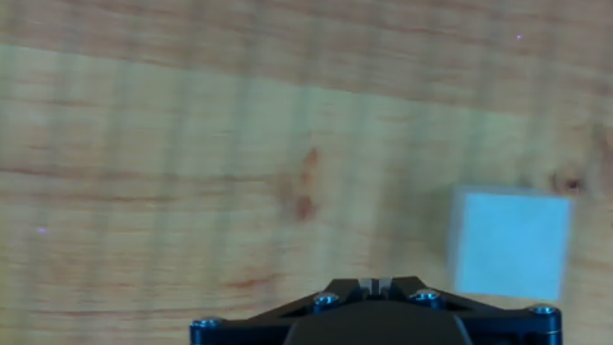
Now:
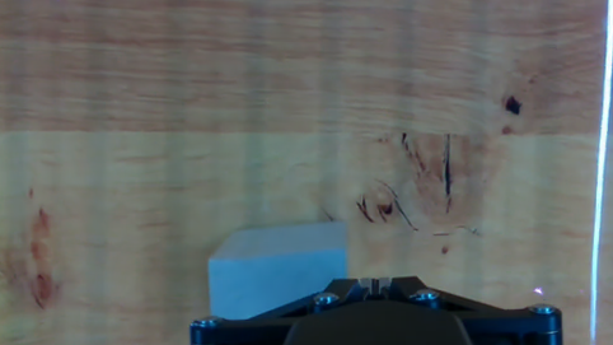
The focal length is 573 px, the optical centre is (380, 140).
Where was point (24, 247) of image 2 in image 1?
[296, 175]
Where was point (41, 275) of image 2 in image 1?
[305, 197]
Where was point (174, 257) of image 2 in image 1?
[407, 197]
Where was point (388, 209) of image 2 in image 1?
[573, 184]
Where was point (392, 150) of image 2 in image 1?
[585, 137]
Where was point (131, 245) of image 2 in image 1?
[376, 183]
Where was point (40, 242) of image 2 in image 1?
[308, 172]
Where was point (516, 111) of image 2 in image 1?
out of view
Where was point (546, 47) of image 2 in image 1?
out of view
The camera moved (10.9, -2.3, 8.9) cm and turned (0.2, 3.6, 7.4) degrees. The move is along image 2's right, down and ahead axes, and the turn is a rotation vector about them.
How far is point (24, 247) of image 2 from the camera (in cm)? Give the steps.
Match in image 1: (296, 175)
Lens distortion: small
With the camera's turn undone = (296, 175) rotated by (-0.2, -3.6, -7.4) degrees = (264, 190)
Shift in x = 264 - 24 = 240 px
Pixels from centre = 264 - 380 = -116 px
Depth = (focal length * move right - pixels from centre * move ahead) / shift = (573 * 10.9 - (-116) * 8.9) / 240 = (6245.7 - (-1032.4)) / 240 = 7278.1 / 240 = 30.3 cm
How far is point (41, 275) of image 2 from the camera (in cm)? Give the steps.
Match in image 1: (305, 197)
Lens distortion: small
With the camera's turn undone = (305, 197) rotated by (-0.2, -3.6, -7.4) degrees = (276, 211)
Shift in x = 276 - 41 = 235 px
Pixels from centre = 276 - 380 = -104 px
Depth = (focal length * move right - pixels from centre * move ahead) / shift = (573 * 10.9 - (-104) * 8.9) / 235 = (6245.7 - (-925.6)) / 235 = 7171.3 / 235 = 30.5 cm
